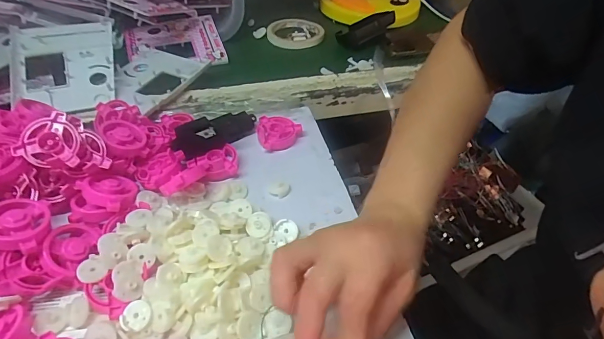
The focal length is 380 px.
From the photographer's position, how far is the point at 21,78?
1.551 ft

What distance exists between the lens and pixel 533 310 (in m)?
0.346

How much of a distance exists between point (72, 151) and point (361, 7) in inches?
22.77

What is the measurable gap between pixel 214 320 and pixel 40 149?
0.229 meters

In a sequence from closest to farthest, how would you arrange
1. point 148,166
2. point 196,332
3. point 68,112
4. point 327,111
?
point 196,332 → point 148,166 → point 68,112 → point 327,111

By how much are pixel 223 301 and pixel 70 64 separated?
1.286 ft

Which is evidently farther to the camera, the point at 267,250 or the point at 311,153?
the point at 311,153

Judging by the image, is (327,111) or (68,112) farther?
(327,111)

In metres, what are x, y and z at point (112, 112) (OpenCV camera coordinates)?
(-0.226, -0.068, 0.453)

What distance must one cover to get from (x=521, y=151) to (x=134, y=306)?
107.2 centimetres

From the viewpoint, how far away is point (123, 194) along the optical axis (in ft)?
1.226

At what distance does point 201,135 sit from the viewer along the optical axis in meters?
0.422

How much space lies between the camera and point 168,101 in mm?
491

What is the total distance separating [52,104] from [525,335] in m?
0.563

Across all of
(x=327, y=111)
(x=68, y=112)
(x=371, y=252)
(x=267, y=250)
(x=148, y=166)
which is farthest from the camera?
(x=327, y=111)

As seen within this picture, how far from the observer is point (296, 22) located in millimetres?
700

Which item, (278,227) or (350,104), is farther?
(350,104)

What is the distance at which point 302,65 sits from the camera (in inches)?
25.50

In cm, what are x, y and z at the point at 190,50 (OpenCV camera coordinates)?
(-17.5, -18.6, 59.4)

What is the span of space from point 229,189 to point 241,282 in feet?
0.368

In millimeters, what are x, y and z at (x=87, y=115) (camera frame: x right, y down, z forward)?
(-265, -67, 469)

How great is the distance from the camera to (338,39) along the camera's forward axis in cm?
63.3

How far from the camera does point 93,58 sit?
506 mm
